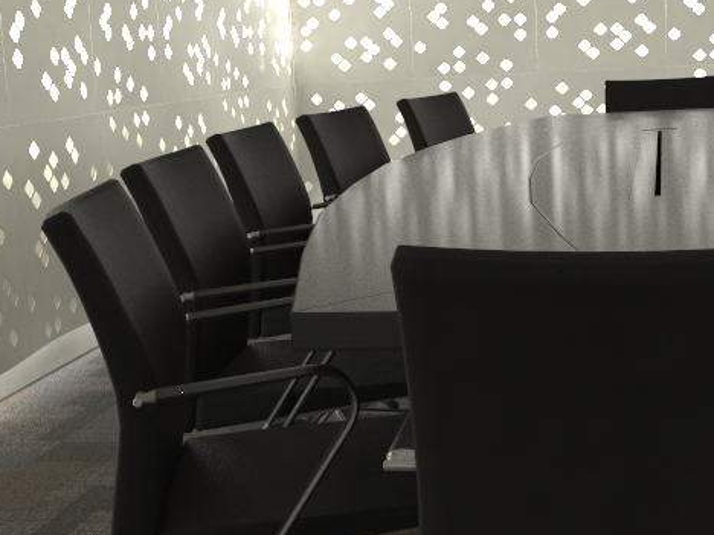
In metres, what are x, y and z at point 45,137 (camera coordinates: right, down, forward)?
(-0.90, -0.38, 3.93)

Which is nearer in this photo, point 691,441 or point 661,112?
point 691,441

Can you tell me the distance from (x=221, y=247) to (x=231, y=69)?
335cm

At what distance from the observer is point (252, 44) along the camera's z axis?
5964 millimetres

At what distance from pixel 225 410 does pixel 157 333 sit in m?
0.43

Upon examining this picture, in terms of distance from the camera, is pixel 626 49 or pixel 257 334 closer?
pixel 257 334

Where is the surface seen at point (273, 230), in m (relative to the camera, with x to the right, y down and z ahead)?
(-0.17, -0.08, 2.84)

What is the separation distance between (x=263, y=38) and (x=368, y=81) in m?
0.64

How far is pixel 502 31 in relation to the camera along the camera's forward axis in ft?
20.9

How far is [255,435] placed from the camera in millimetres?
1953

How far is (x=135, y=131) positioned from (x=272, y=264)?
5.98 ft

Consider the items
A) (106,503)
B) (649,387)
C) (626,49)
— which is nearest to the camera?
(649,387)

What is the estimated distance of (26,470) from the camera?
314 centimetres

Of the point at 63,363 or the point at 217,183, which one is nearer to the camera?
the point at 217,183

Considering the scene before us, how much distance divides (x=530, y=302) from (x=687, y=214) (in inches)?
37.1

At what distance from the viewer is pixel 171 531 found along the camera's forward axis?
160 cm

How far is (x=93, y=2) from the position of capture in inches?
170

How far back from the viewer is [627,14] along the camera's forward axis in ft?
20.4

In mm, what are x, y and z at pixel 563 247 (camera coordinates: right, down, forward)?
(262, -25, 1712)

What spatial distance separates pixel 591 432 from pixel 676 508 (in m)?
0.10

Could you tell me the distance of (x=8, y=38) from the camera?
12.3ft

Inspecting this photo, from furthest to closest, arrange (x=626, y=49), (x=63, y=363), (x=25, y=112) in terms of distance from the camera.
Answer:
(x=626, y=49), (x=63, y=363), (x=25, y=112)

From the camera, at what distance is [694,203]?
6.80 ft
